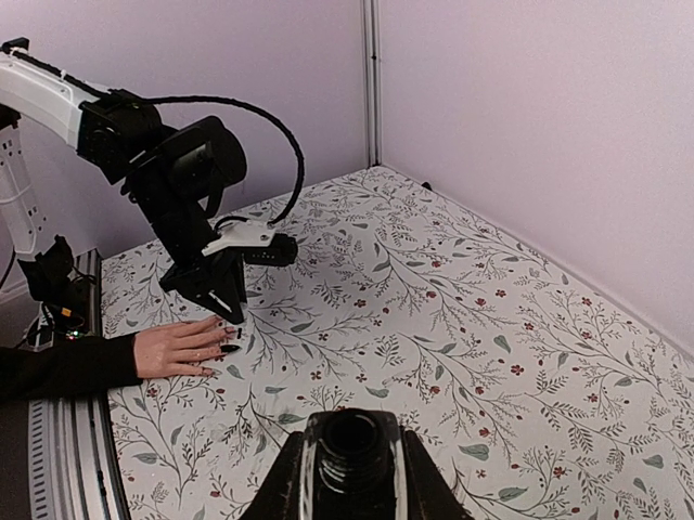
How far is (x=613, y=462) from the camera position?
0.289 metres

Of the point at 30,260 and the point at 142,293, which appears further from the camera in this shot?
the point at 142,293

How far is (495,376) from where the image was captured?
1.335 ft

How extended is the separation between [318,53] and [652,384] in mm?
885

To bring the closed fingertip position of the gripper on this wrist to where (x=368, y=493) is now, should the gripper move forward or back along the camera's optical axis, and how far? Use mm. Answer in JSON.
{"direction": "back", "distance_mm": 29}

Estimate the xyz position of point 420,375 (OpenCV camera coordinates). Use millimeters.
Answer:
(85, 139, 419)

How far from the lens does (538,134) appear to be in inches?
21.10

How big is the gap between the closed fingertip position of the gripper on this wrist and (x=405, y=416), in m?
0.314

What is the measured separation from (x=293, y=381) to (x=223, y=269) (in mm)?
158

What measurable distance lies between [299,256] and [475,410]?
14.98 inches

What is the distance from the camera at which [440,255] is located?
1.990 ft

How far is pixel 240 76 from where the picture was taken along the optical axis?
0.696 meters

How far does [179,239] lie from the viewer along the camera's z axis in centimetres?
35.3

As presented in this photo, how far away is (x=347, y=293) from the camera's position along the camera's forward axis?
545 mm

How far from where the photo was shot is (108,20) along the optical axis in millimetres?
496

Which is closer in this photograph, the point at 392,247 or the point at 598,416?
the point at 598,416

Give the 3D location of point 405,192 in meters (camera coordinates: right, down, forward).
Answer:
(0.124, -0.144, 0.798)

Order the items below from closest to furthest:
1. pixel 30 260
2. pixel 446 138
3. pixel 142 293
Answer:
1. pixel 30 260
2. pixel 142 293
3. pixel 446 138

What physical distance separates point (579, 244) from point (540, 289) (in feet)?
0.371

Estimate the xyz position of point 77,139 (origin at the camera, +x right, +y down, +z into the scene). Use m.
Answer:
(-0.267, -0.117, 0.283)

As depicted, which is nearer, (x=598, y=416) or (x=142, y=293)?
(x=598, y=416)

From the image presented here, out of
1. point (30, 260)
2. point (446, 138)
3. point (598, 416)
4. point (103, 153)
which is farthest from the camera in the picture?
point (446, 138)

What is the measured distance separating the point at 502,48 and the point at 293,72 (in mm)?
451

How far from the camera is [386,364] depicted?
17.20 inches

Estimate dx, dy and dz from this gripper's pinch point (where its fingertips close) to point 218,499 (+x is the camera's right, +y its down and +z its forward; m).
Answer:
(-0.132, 0.190, 0.207)

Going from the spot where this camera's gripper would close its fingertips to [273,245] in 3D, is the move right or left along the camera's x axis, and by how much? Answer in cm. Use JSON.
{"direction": "left", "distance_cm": 7.5}

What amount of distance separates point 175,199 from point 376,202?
0.488 metres
